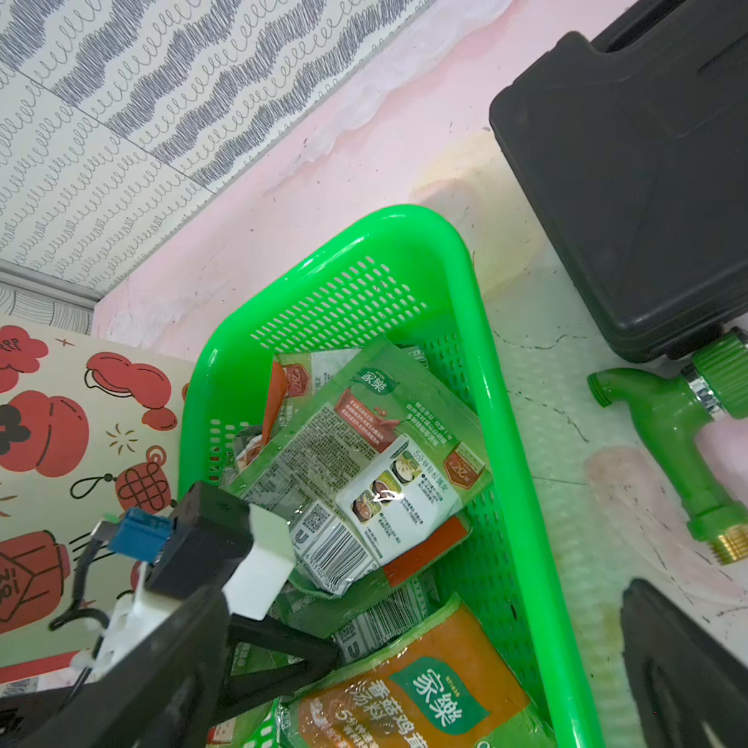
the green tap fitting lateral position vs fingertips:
15 centimetres to the right
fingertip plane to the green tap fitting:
11 centimetres
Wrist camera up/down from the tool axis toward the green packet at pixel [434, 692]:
down
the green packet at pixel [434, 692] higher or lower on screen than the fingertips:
lower
